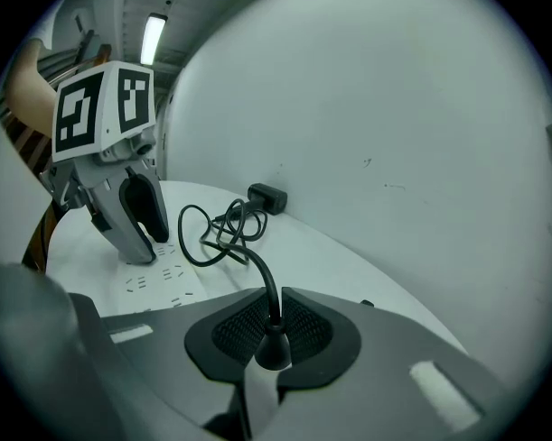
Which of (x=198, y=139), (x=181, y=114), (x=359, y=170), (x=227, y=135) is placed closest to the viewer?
(x=359, y=170)

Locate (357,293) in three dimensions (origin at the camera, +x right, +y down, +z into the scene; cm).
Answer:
(13.1, 11.8, 18.4)

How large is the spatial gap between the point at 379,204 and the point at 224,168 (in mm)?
645

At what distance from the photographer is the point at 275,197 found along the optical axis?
1.228 ft

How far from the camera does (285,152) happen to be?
39.2 cm

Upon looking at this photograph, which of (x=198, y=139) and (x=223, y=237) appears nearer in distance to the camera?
(x=223, y=237)

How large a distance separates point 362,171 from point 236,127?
21.33 inches

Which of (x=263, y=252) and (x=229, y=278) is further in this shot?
(x=263, y=252)

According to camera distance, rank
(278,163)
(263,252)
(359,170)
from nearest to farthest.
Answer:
(263,252), (359,170), (278,163)

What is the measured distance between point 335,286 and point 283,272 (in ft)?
0.29

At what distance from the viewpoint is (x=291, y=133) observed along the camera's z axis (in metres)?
0.37

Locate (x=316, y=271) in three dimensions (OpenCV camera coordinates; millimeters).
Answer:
(69, 87, 217)

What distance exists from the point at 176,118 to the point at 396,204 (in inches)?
84.70

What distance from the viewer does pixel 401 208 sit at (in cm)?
22.7

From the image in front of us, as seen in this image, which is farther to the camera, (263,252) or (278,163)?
(278,163)

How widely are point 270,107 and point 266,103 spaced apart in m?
0.04

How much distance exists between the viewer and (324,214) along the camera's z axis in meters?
0.35

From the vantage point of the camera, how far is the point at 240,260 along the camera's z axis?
0.19 metres

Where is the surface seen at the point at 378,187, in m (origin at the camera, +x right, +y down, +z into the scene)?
(0.224, -0.074, 0.254)

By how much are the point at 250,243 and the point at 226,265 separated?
0.241ft

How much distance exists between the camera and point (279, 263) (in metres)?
0.22

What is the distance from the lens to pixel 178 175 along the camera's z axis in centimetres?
119.5

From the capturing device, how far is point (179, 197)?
36.8cm
